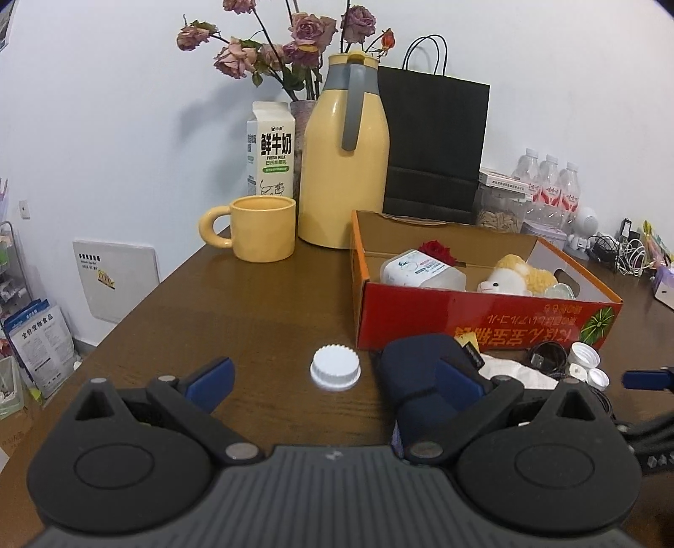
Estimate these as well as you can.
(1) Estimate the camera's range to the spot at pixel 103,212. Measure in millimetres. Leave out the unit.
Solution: 794
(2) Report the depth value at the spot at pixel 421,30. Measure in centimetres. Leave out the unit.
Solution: 51.5
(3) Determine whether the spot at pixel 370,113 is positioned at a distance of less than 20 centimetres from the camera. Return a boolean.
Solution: false
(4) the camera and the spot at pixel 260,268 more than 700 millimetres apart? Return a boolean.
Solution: false
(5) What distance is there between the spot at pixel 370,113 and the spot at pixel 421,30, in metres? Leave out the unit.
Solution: 0.354
